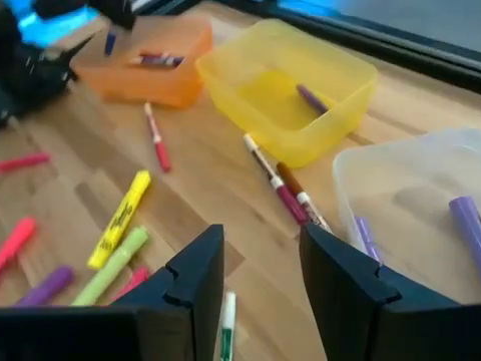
(1) How big is the sideways gap from the hand to the purple marker seen at (467, 220), and which way?
Solution: 18.4 cm right.
(2) Which way must you shift to be aligned with the green-capped pen seen at (133, 242): left or right?
Solution: Left.
(3) Would you say the green marker seen at (231, 329) is left or right of the gripper?
Solution: Left.
(4) The green marker seen at (231, 329): how far in front of the fingers, along the direction the hand points?
Solution: 10.9 cm.
